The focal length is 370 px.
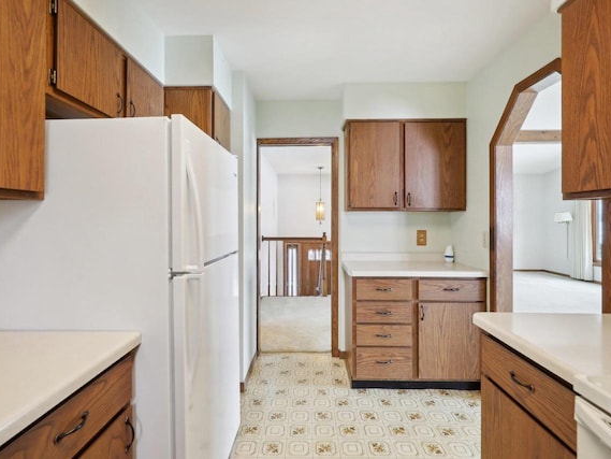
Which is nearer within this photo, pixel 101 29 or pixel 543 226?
pixel 101 29

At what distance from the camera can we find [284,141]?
346 cm

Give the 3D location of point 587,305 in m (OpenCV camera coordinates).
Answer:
(3.43, 0.93, 4.60)

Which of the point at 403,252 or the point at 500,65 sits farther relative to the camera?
the point at 403,252

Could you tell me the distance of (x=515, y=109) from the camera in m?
2.44

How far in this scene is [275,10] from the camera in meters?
2.01

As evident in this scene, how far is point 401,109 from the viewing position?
3105mm

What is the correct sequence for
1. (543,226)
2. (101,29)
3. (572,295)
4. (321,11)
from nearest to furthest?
(101,29), (321,11), (572,295), (543,226)

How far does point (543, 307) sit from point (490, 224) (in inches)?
102

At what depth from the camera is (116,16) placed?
1.75 m

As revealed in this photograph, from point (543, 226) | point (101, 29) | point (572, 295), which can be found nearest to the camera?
point (101, 29)

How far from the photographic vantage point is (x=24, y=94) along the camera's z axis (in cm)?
110

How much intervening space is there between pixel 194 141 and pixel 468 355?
96.2 inches

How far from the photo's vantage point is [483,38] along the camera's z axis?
236cm

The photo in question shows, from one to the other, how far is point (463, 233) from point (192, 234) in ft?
8.16

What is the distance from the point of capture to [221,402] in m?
1.72

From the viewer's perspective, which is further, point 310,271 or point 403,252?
point 310,271

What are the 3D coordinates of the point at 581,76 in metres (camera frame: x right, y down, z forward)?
(0.88, -0.49, 1.21)

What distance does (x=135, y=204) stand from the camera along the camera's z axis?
4.02ft

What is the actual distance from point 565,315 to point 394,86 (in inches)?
89.2

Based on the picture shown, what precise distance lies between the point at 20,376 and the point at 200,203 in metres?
0.74

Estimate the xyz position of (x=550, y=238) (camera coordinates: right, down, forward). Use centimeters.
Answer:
(521, 18, 805)

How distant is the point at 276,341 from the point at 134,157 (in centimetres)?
304
